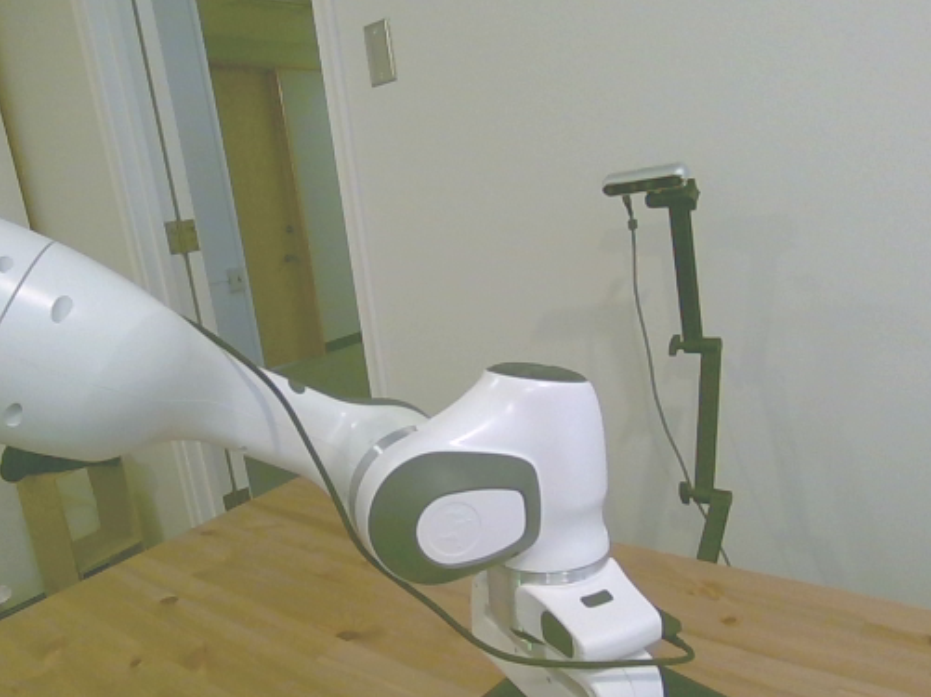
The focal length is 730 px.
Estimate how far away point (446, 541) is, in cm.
43.1
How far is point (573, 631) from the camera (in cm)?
44.7
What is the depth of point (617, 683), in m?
0.441
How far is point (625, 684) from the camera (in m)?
0.441
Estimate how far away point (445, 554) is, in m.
0.432
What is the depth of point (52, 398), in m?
0.352
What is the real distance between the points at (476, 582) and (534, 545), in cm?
14.2
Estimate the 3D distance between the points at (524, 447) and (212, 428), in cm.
20.6
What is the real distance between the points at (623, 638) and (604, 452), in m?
0.116
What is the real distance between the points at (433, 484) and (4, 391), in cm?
22.5
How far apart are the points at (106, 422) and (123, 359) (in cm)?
3.4
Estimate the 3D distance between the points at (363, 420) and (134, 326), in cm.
19.4
